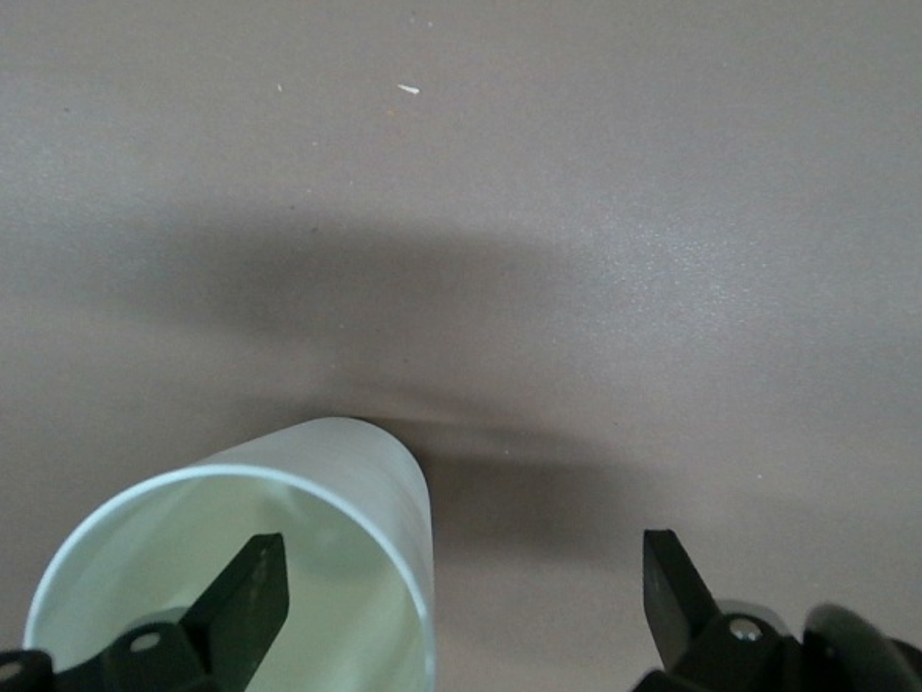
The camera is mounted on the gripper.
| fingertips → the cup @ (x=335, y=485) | 6.1 centimetres |
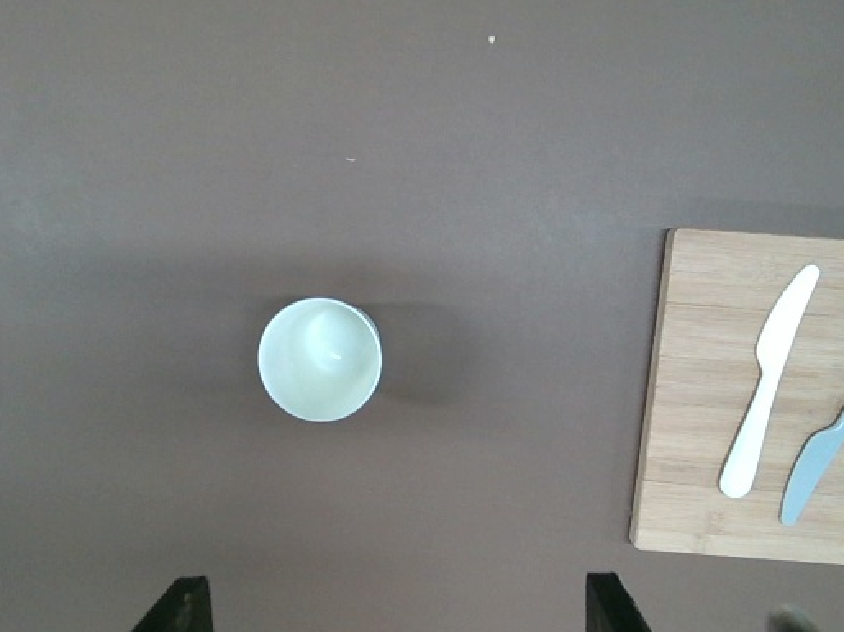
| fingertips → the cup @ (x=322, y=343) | 31.5 centimetres |
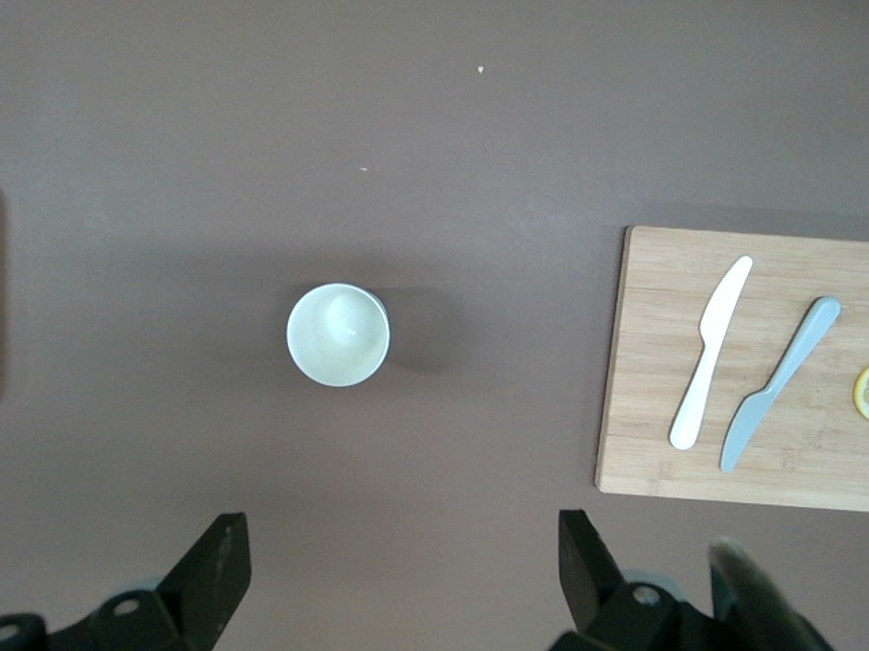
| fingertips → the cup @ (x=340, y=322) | 31.5 centimetres |
